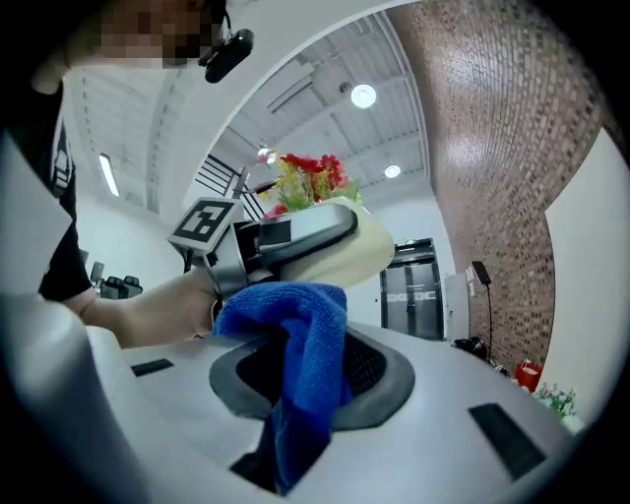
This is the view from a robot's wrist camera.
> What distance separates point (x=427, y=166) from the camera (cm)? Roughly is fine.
402 cm.
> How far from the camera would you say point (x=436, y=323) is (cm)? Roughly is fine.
347 cm.
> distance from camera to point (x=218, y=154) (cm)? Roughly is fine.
393 cm.
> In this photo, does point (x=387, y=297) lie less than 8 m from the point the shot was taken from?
Yep.
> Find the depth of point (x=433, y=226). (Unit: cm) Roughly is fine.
422 cm.
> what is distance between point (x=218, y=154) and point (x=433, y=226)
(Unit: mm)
7617 mm.
